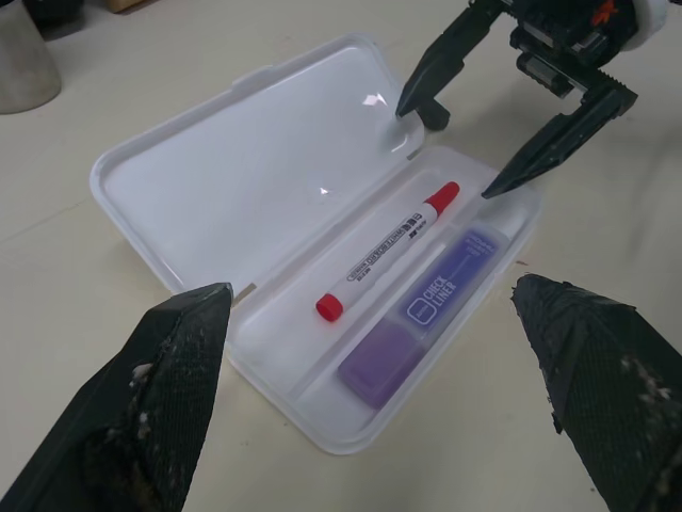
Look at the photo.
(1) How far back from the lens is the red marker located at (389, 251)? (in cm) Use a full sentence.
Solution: From where the picture was taken, the red marker located at (389, 251) is about 23.9 cm away.
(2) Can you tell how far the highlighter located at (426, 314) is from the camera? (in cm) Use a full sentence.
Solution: Seen from the camera, the highlighter located at (426, 314) lies at a depth of 20.3 cm.
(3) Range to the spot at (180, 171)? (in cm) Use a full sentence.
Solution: From the viewpoint of this photo, the spot at (180, 171) is 21.1 cm away.
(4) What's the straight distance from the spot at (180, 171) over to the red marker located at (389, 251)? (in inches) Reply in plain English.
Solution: Straight-line distance, the spot at (180, 171) to the red marker located at (389, 251): 4.7 in.
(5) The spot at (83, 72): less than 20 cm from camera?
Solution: No
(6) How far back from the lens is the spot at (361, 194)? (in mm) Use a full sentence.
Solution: From the lens, the spot at (361, 194) is about 265 mm away.
